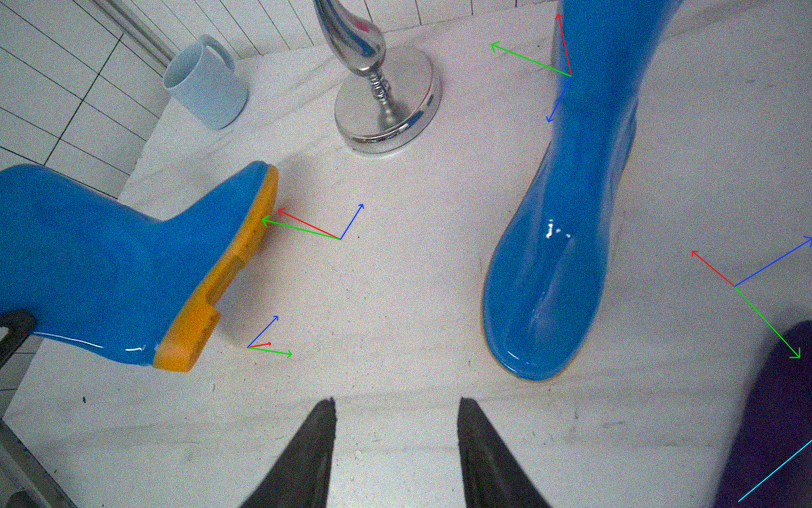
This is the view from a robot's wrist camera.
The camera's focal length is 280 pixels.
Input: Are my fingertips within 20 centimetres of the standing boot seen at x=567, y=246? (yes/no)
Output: Yes
